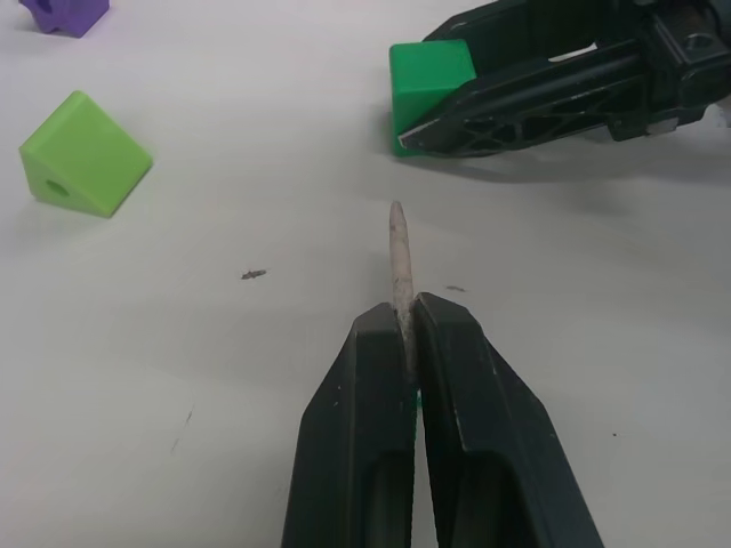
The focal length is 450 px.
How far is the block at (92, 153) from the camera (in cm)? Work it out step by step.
True span ≈ 3.8 cm
Edges: (46, 202), (118, 127)
Apparent span = sqrt((118 - 46)^2 + (202 - 127)^2) = 104 px
Distance = focal length * true span / apparent span = 450 * 3.8 / 104 = 16.4 cm
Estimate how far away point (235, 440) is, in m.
0.112
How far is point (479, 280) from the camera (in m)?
0.138
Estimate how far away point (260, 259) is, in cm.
14.6
